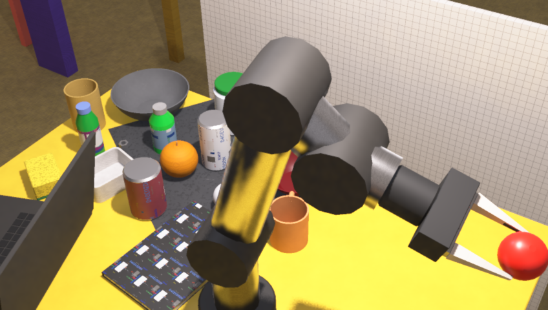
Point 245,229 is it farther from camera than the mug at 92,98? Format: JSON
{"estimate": false}
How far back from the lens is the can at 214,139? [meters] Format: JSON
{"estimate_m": 1.39}
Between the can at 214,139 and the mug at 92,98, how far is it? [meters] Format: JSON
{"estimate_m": 0.32}
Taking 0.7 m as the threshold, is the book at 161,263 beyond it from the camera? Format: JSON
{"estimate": true}
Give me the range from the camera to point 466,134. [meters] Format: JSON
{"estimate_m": 1.67}
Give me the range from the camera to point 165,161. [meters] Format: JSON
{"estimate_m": 1.40}
